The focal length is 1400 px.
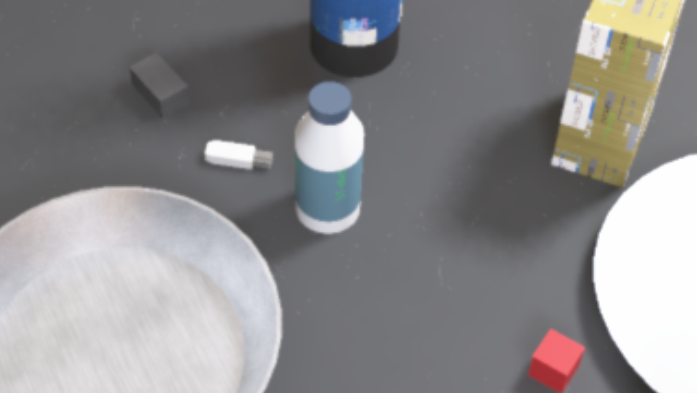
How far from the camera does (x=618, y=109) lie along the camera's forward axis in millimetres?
1047

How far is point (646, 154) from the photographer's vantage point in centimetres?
113.4

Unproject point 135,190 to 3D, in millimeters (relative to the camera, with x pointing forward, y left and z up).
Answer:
(1043, 160, 4)

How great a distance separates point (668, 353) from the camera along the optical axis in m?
1.014

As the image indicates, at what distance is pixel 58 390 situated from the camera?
98.8 centimetres

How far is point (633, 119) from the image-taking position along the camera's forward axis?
104.8 cm

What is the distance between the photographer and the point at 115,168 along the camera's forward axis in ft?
3.645

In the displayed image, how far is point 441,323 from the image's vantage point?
1.035 m

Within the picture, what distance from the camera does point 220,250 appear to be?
103.7 centimetres

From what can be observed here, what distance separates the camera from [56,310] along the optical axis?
1.027 m
